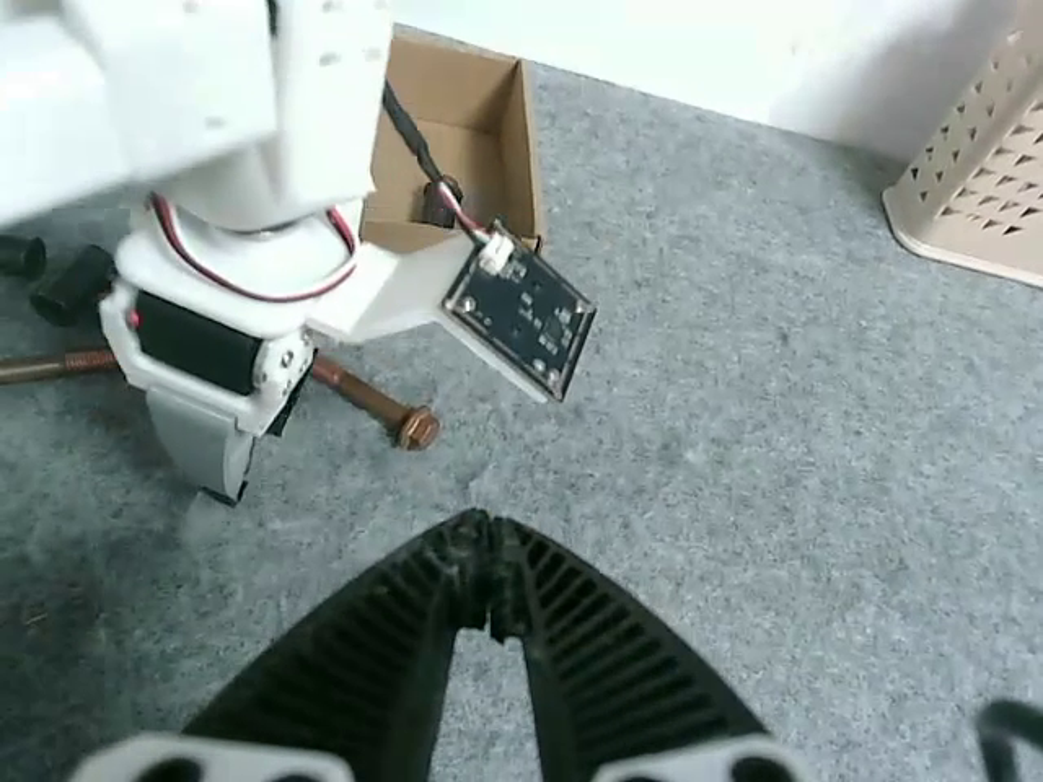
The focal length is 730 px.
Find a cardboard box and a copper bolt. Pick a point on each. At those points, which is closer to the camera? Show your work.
Cardboard box: pixel (468, 101), depth ~ 44.3 cm
Copper bolt: pixel (414, 427), depth ~ 30.5 cm
Compare the depths: 30.5 < 44.3
Closer to the camera: copper bolt
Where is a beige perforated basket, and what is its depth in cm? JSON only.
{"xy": [965, 204], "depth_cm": 48.0}
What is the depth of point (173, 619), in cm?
25.0
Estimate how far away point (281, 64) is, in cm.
13.1
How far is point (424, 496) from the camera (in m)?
0.301
